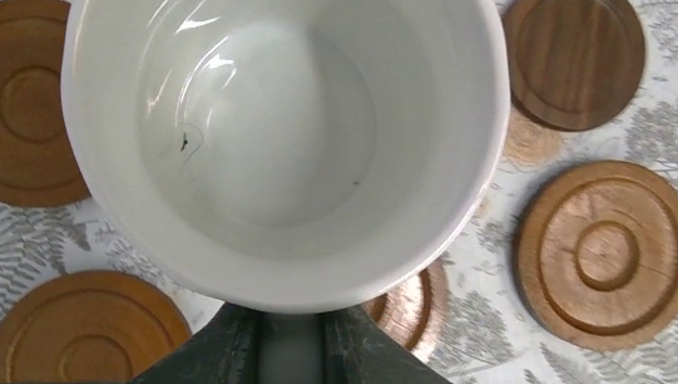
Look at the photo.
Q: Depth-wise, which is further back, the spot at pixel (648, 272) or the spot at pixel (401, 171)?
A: The spot at pixel (648, 272), it's more distant.
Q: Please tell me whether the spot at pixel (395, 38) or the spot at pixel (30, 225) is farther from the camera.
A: The spot at pixel (30, 225), it's more distant.
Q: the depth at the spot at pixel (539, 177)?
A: Roughly 12.6 in from the viewpoint.
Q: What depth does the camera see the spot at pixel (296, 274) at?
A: Approximately 4.2 in.
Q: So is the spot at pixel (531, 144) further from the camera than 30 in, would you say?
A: No
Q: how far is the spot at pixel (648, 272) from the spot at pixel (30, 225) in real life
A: Just about 13.8 in.
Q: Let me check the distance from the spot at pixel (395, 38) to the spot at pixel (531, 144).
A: It comes to 8.9 in.
